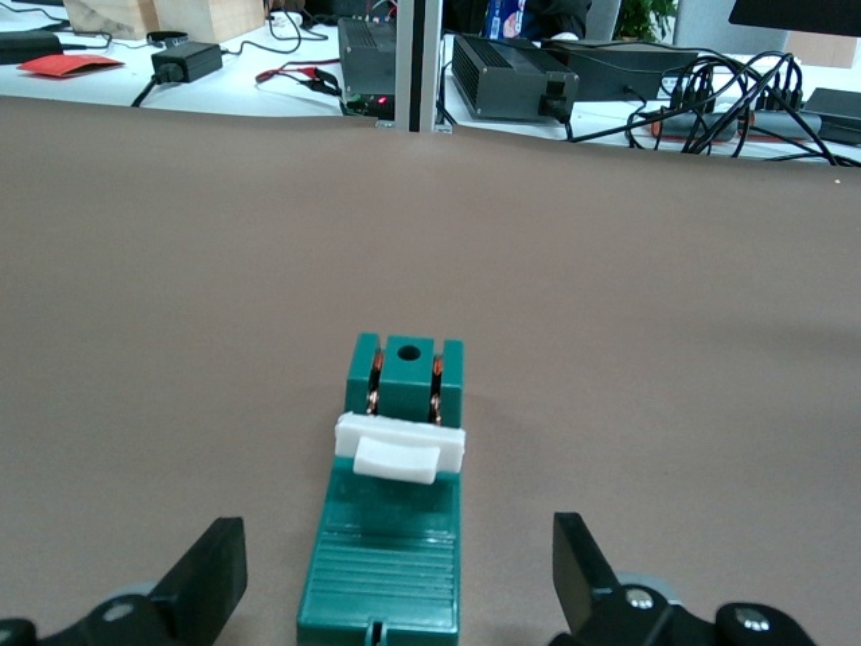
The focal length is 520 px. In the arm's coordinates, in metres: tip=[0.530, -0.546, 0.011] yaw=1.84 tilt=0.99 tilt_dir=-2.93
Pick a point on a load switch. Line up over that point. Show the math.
Load switch: at (392, 540)
Where the gripper would land: (401, 526)
Gap right in the picture ≈ -0.003 m
Gap up in the picture ≈ -0.012 m
Picture right, in the arm's axes = (cos(yaw), sin(yaw)) = (cos(1.84), sin(1.84)) = (-0.266, 0.964)
Picture up, in the arm's axes = (-sin(yaw), cos(yaw)) = (-0.964, -0.266)
Move = gap right × picture right + gap up × picture up = -0.003 × (-0.266, 0.964) + (-0.012) × (-0.964, -0.266) = (0.012, 0.000) m
New position = tip + move = (0.530, -0.546) + (0.012, 0.000) = (0.542, -0.546) m
Length of the move = √(0.012² + 0.000²) = 0.012 m
Already lined up (within 0.02 m)? 0.012 < 0.02, so yes
